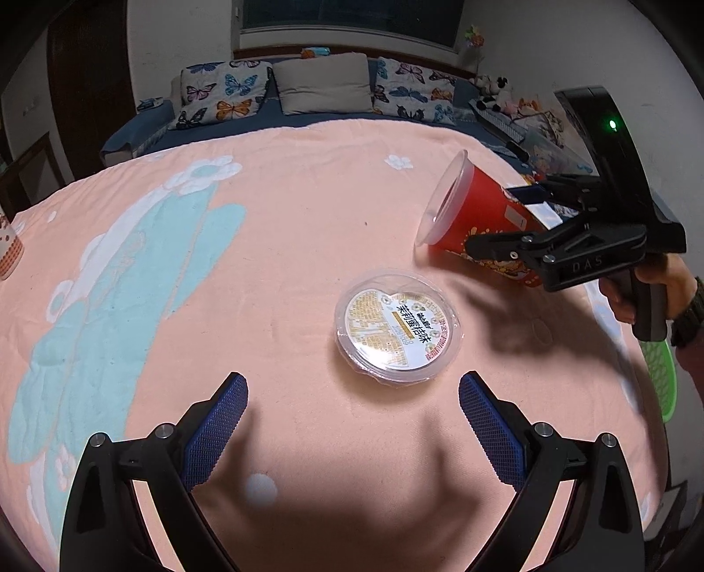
Measured from the camera, the surface at (351, 234) is 226 millimeters away.
The estimated distance from the surface at (444, 82) to the surface at (244, 231) is 2069 millimeters.
Of the surface at (394, 92) and the surface at (244, 231), the lower depth value goes to the surface at (244, 231).
Going straight from the surface at (540, 125) to the surface at (539, 308) covers 1886 millimeters.
Measured from the camera, the farther of the surface at (445, 133) and the surface at (539, 308) is the surface at (445, 133).
For the surface at (540, 125) versus the surface at (444, 82), the deeper object is the surface at (444, 82).
